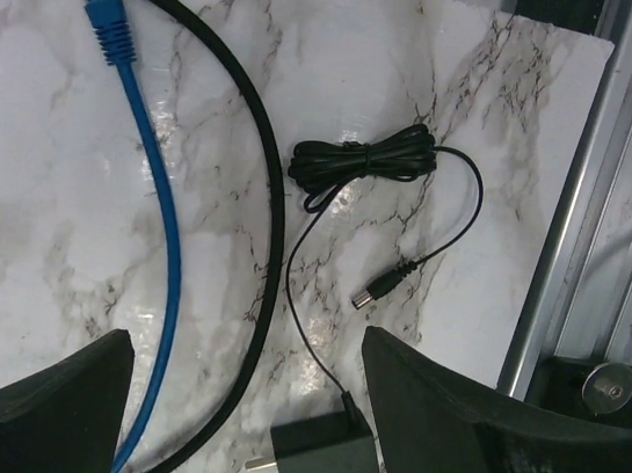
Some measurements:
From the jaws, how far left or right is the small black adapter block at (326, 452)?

I'd say 3 cm to the right.

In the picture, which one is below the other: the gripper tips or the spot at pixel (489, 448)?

In the picture, the spot at pixel (489, 448) is below the gripper tips.

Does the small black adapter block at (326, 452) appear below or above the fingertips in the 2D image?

The small black adapter block at (326, 452) appears below the fingertips in the 2D image.

